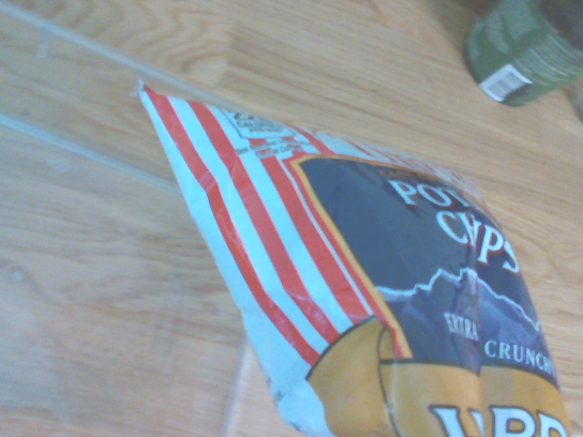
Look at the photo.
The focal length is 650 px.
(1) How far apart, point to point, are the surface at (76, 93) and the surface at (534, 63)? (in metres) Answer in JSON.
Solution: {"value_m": 0.299}
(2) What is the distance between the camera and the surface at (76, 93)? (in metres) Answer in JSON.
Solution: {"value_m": 0.345}
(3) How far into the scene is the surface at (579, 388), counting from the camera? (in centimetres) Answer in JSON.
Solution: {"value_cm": 44.2}
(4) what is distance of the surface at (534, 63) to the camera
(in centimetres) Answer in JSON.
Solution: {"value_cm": 44.6}
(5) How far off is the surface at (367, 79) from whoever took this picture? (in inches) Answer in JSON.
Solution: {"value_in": 17.4}
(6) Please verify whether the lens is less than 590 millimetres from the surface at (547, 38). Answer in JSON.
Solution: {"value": true}
